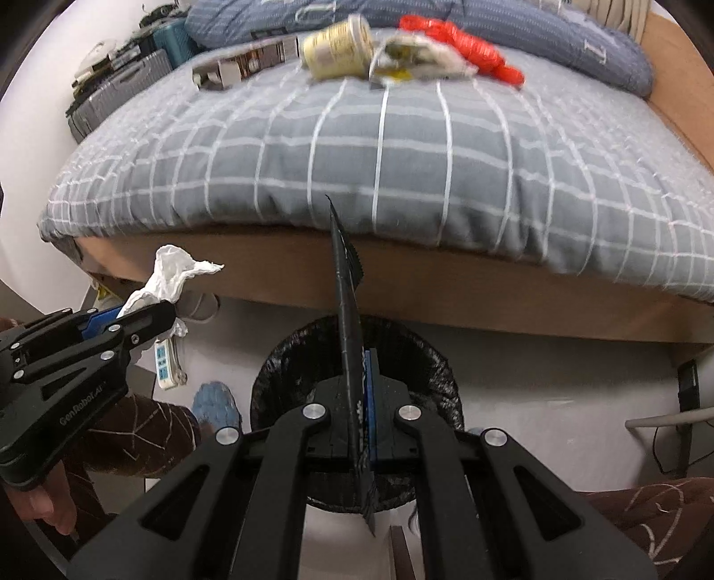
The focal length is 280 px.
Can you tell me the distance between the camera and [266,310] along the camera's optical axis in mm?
701

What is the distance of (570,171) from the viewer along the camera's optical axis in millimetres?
168

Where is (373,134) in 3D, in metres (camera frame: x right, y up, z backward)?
(0.007, 0.113, -0.177)

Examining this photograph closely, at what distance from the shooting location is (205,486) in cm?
4.4

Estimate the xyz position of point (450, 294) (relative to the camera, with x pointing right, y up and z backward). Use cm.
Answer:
(9.9, -0.3, -30.3)

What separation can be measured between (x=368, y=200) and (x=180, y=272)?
0.135m

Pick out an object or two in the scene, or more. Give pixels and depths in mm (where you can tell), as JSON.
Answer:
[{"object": "flat black wrapper", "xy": [345, 286]}, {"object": "tissue", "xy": [170, 272], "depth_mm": 138}, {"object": "black bag", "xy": [291, 371], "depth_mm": 392}]

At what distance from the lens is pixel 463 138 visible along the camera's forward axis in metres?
0.169

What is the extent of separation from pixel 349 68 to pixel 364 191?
17.5cm

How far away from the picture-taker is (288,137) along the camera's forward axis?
0.613ft

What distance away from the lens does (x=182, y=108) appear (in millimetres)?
247

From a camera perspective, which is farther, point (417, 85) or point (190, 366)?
point (190, 366)

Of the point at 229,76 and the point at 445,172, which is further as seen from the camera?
the point at 229,76

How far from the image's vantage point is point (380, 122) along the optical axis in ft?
0.582

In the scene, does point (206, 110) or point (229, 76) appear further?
point (229, 76)

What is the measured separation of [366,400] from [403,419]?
0.018 meters

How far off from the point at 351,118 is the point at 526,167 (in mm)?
140

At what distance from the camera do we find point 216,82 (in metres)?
0.260
